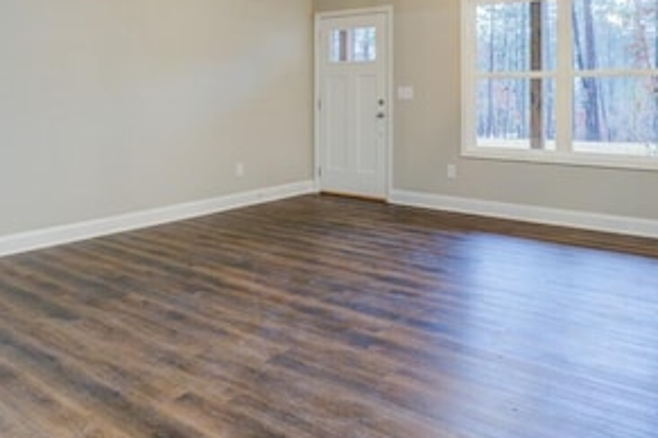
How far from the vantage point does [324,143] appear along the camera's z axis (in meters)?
6.94

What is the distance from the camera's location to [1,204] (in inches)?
170

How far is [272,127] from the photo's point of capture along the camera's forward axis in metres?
6.48

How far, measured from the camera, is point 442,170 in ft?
19.9

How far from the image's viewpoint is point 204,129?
5.75m

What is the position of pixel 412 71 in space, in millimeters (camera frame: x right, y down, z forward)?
(850, -1540, 6096)

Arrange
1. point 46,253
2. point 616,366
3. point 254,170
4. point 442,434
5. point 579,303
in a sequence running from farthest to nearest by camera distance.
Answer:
point 254,170, point 46,253, point 579,303, point 616,366, point 442,434

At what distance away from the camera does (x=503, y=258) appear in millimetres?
4307

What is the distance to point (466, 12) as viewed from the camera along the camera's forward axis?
5663 mm

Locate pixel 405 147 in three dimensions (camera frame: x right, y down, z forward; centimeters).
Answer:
(78, -77, 627)

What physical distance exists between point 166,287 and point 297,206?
8.80 ft

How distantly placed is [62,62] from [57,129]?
0.52 meters

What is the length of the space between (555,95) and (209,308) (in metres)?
3.64

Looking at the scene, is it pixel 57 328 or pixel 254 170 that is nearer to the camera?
pixel 57 328

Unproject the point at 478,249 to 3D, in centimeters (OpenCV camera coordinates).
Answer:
(107, 18, 454)

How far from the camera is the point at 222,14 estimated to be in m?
5.71

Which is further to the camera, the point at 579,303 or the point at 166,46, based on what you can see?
the point at 166,46

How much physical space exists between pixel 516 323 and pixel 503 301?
0.32 meters

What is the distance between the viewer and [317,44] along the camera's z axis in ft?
22.2

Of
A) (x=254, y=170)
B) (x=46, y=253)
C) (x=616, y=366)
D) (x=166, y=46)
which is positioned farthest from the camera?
(x=254, y=170)

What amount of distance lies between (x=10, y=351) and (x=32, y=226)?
6.31 feet

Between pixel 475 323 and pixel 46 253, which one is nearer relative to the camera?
pixel 475 323

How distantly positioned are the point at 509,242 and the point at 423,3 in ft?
8.62
